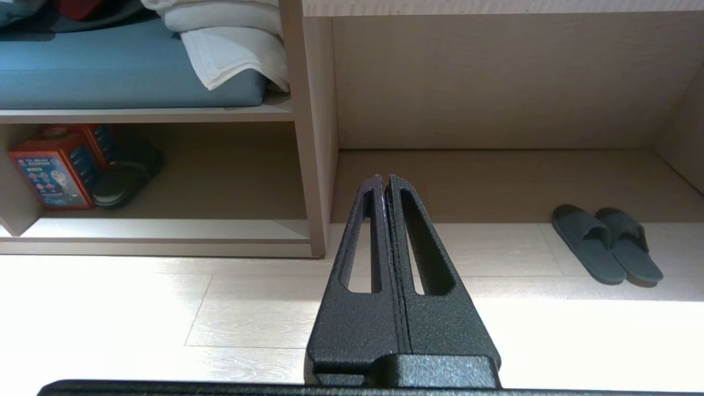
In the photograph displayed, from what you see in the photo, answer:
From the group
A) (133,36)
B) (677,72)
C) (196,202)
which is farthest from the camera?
(677,72)

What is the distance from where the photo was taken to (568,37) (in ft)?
3.47

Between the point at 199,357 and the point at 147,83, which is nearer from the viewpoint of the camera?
the point at 147,83

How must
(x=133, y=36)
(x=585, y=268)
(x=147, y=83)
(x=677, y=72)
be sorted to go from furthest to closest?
(x=677, y=72)
(x=585, y=268)
(x=133, y=36)
(x=147, y=83)

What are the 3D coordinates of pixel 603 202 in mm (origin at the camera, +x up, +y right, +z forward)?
(-7, 759, 1088)

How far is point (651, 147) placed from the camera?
127.8cm

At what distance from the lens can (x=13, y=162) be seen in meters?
0.92

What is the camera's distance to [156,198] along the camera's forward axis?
1.04 m

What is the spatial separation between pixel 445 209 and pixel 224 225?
638mm

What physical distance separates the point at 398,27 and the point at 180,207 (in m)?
0.82

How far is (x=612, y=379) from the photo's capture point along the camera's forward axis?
709mm

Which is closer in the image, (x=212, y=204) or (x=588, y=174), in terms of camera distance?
(x=212, y=204)

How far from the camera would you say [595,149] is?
128.9 cm

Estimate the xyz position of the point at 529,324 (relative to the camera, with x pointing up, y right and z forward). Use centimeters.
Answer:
(-28.0, 39.5, 80.1)

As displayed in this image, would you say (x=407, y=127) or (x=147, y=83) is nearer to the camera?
(x=147, y=83)

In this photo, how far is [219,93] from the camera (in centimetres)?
67.8

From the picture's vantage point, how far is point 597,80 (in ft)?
3.72

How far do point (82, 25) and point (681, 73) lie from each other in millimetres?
1652

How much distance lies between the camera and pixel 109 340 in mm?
797

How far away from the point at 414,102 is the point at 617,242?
0.71m

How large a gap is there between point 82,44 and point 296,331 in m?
0.75

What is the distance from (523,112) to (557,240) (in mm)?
469

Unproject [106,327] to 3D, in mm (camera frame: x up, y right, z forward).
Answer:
(-295, -573, 819)
